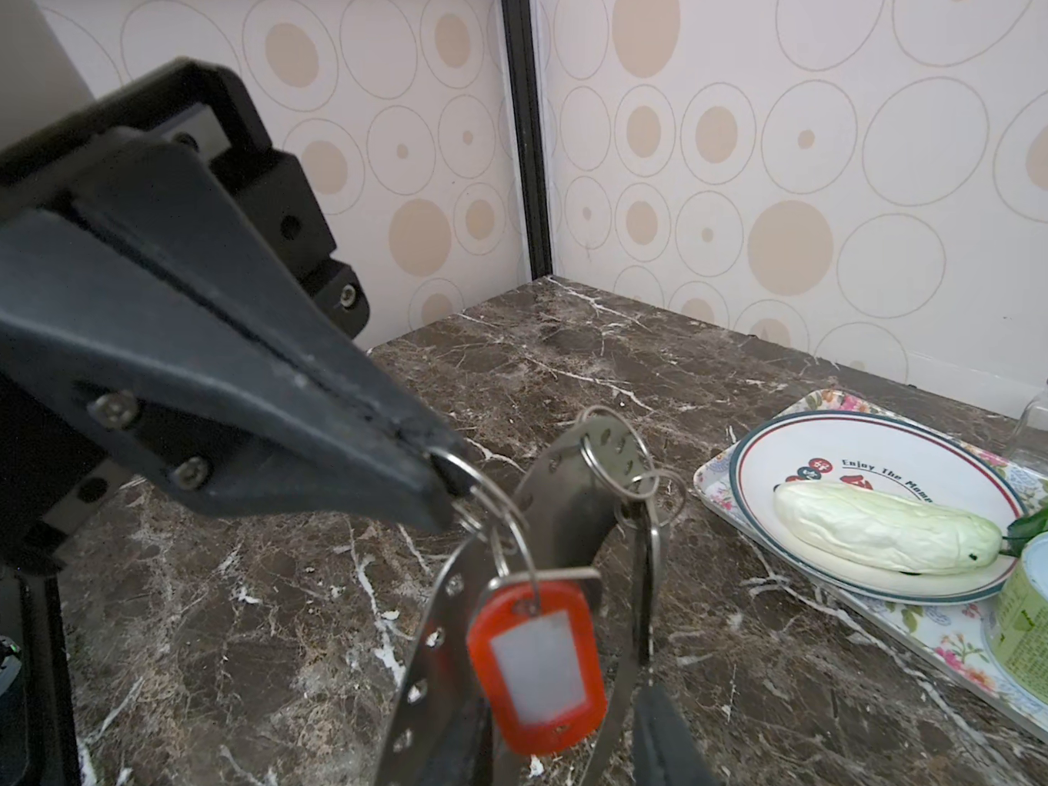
nearer the camera, the plate at (882, 454) or the tag at (534, 653): tag
estimated width of the tag at (534, 653) (cm): 2.2
